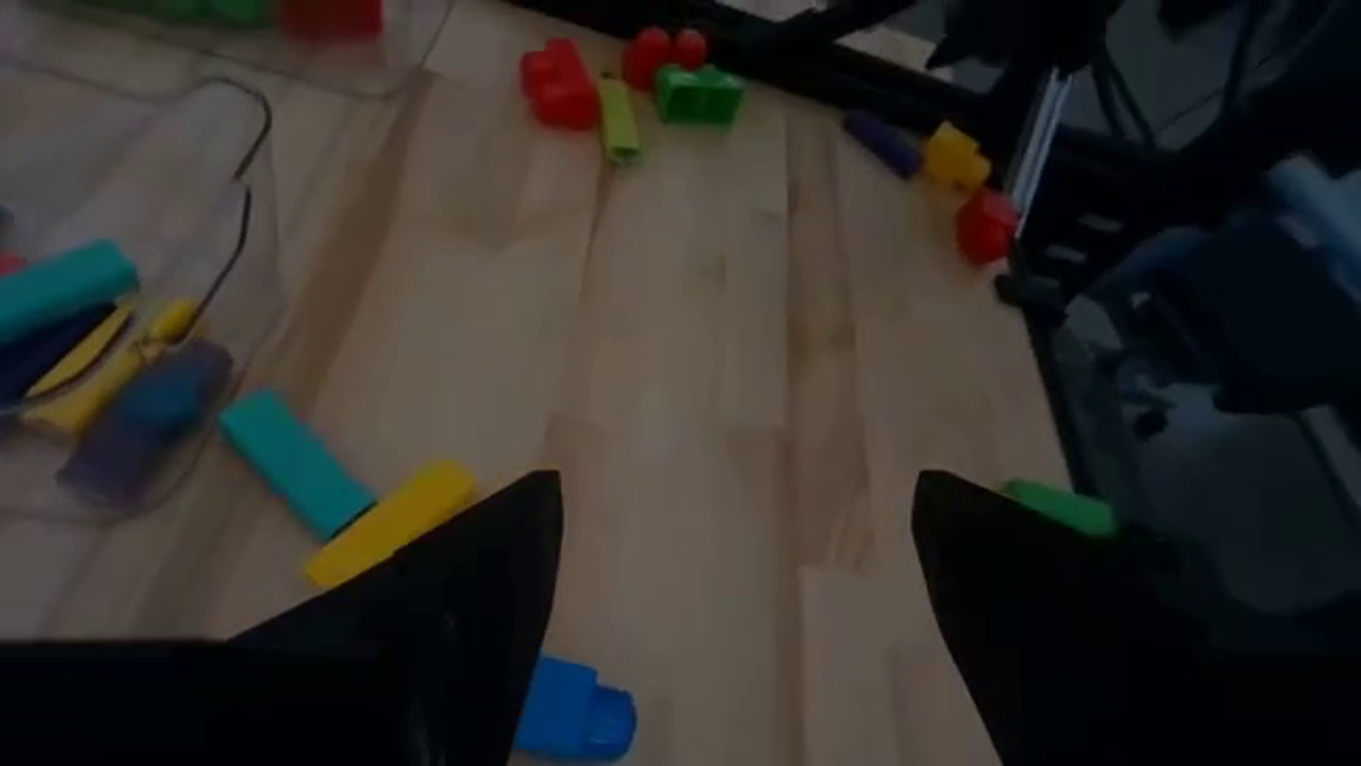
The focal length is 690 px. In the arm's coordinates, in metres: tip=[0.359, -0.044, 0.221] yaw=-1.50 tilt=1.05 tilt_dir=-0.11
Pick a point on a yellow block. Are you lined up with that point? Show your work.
Yellow block: pixel (432, 496)
Spot straight below the gripper: below the image
Error right in the image: about -0.068 m
Error up in the image: about 0.099 m
Image right, in the arm's axes = (cos(yaw), sin(yaw)) = (cos(-1.50), sin(-1.50)) = (0.071, -0.997)
Image up, in the arm's axes = (-sin(yaw), cos(yaw)) = (0.997, 0.071)
Move = error right * image right + error up * image up = -0.068 * (0.071, -0.997) + 0.099 * (0.997, 0.071) = (0.094, 0.075) m
New position = tip + move = (0.359, -0.044) + (0.094, 0.075) = (0.453, 0.031) m
Length of the move = sqrt(0.094^2 + 0.075^2) = 0.120 m
Lined up (within 0.02 m)? 0.120 >= 0.02, so no
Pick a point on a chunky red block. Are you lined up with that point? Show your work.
Chunky red block: pixel (556, 81)
Spot straight below the gripper: below the image
Error right in the image: about -0.056 m
Error up in the image: about 0.411 m
Image right, in the arm's axes = (cos(yaw), sin(yaw)) = (cos(-1.50), sin(-1.50)) = (0.071, -0.997)
Image up, in the arm's axes = (-sin(yaw), cos(yaw)) = (0.997, 0.071)
Move = error right * image right + error up * image up = -0.056 * (0.071, -0.997) + 0.411 * (0.997, 0.071) = (0.406, 0.085) m
New position = tip + move = (0.359, -0.044) + (0.406, 0.085) = (0.765, 0.041) m
Length of the move = sqrt(0.406^2 + 0.085^2) = 0.415 m
Lined up (within 0.02 m)? 0.415 >= 0.02, so no
